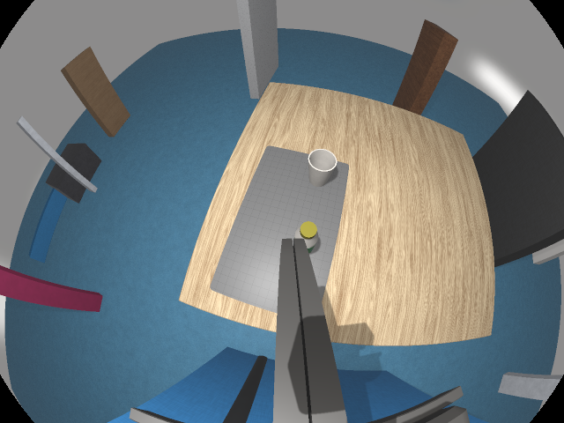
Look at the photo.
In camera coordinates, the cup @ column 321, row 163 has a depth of 51.6 cm.
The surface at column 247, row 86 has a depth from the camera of 193.2 cm.
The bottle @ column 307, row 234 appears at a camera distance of 35.0 cm.
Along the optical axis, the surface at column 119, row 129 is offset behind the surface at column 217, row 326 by 78.9 cm.
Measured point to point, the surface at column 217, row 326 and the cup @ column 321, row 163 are 105.5 cm apart.
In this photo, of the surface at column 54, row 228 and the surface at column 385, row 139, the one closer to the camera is the surface at column 385, row 139.
